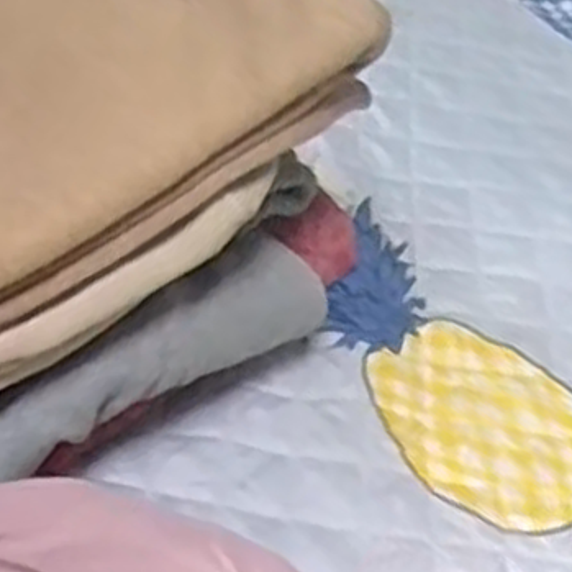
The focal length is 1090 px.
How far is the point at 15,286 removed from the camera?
42.1 centimetres

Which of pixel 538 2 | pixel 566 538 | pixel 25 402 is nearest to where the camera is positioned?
pixel 25 402

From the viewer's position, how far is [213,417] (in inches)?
23.29

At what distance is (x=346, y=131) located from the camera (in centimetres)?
79.4

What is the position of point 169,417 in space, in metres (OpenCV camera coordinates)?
(-0.063, 0.072, 0.588)

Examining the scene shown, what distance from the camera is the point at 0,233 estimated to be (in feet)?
1.366

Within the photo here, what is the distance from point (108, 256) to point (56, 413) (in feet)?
0.259

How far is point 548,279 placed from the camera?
2.307 ft

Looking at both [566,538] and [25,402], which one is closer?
[25,402]

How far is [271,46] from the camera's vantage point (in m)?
0.483

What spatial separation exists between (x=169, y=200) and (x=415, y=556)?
22.4 cm

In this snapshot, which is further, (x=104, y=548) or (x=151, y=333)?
(x=151, y=333)

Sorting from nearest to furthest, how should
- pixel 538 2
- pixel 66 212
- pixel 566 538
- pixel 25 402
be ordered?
pixel 66 212
pixel 25 402
pixel 566 538
pixel 538 2

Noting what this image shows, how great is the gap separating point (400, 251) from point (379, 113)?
15.3 centimetres

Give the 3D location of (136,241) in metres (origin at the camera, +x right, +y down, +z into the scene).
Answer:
(-0.063, -0.019, 0.458)

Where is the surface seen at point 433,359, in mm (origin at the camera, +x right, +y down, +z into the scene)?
(84, 43, 643)

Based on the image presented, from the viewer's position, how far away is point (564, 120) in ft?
2.689

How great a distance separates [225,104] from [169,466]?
20.5cm

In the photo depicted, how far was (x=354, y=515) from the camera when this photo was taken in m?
0.559

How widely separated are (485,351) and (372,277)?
8.2cm

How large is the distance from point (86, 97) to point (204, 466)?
8.44 inches

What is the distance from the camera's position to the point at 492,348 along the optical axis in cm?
65.3

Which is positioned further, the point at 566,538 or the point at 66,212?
the point at 566,538
